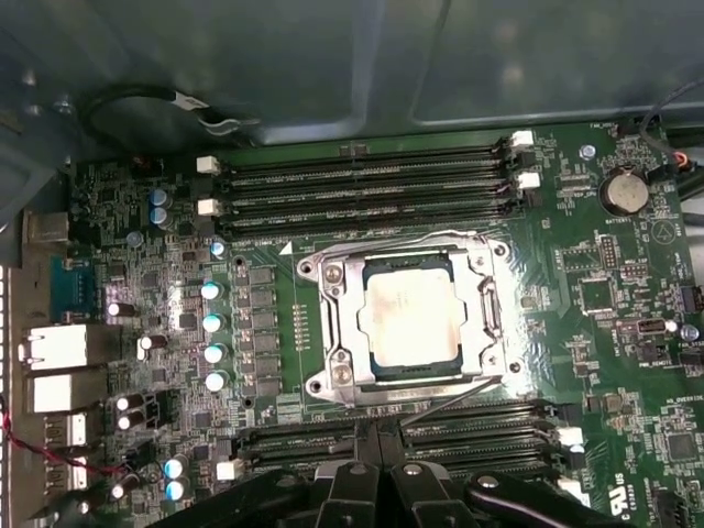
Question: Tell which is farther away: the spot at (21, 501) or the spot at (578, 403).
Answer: The spot at (578, 403).

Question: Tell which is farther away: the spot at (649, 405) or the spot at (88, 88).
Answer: The spot at (649, 405).

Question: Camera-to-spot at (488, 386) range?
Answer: 0.204 m.

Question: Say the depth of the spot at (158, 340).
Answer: 0.202 m.

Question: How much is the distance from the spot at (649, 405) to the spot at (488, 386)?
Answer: 0.079 m.

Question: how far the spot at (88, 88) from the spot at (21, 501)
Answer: 0.160 m.

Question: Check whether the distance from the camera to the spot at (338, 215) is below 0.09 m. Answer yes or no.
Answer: No.

